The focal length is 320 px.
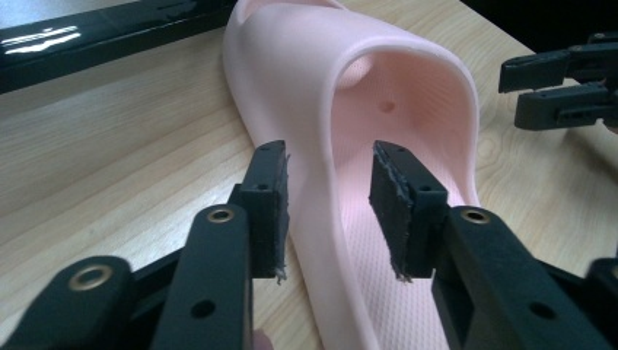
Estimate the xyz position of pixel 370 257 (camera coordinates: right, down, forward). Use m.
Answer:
(0.031, 0.041, 0.154)

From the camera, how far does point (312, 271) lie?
0.13 m

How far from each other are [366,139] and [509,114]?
15.6 cm

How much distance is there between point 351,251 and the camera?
154mm

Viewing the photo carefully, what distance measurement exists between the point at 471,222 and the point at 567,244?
0.18 m

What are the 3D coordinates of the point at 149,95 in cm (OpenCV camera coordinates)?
(-8.7, -4.3, 17.2)

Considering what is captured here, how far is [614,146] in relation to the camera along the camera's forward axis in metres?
0.29

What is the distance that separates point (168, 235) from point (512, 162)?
231 millimetres

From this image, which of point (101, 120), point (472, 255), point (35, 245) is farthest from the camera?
point (101, 120)

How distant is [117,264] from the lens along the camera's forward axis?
61mm

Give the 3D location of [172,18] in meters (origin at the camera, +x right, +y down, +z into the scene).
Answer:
(-0.084, -0.098, 0.196)

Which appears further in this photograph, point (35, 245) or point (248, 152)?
point (248, 152)

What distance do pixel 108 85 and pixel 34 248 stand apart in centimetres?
9.1

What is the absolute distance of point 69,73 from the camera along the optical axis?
0.17 meters

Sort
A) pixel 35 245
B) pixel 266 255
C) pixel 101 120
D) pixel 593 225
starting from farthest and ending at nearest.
pixel 593 225, pixel 101 120, pixel 35 245, pixel 266 255

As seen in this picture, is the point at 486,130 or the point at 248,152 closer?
the point at 248,152

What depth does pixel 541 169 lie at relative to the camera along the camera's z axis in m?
0.23

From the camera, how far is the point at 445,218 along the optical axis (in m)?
0.08

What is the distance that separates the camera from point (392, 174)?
0.09 m

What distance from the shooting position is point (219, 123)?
0.17 meters

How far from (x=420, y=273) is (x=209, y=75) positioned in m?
0.17

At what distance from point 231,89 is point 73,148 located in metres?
0.08

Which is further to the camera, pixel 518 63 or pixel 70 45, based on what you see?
pixel 518 63
